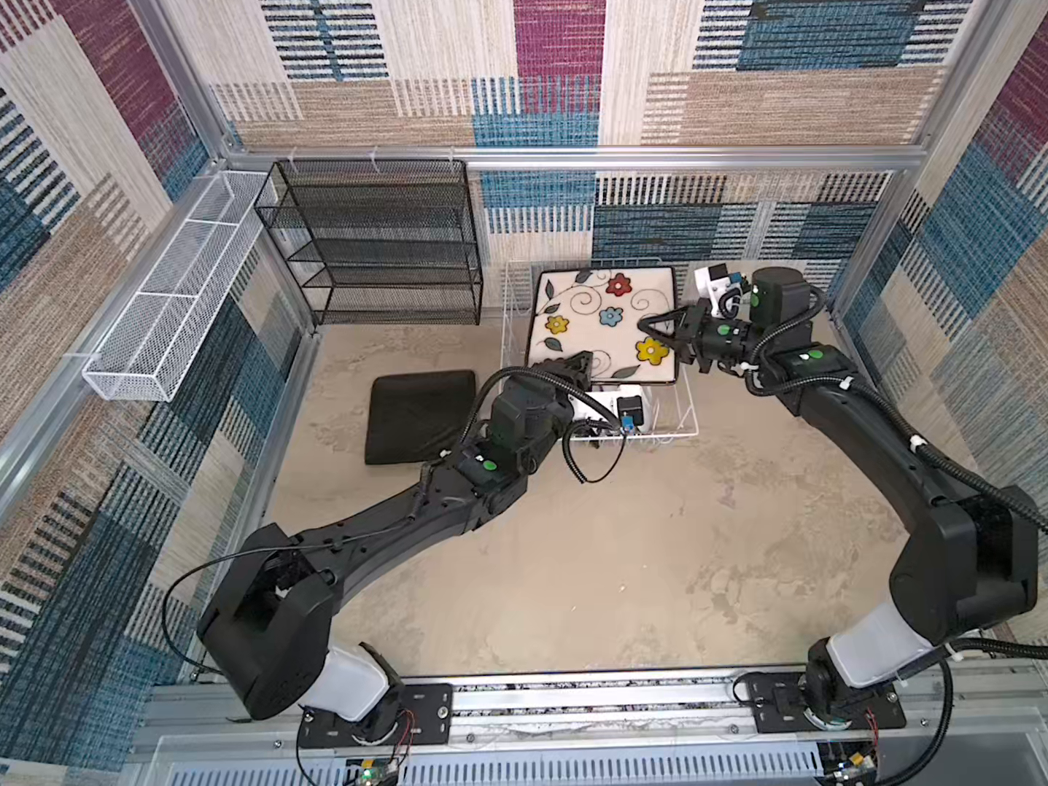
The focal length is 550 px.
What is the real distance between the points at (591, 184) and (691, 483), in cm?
57.3
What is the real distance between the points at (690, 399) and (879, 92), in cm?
58.7
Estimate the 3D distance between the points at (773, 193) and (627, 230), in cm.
28.3
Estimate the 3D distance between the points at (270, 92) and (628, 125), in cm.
58.0
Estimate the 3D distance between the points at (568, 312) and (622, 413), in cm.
21.8
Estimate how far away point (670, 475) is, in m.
1.000
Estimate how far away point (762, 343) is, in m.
0.640
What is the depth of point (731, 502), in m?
0.943
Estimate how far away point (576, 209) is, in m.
1.077
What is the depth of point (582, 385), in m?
0.709
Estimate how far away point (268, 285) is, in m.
1.115
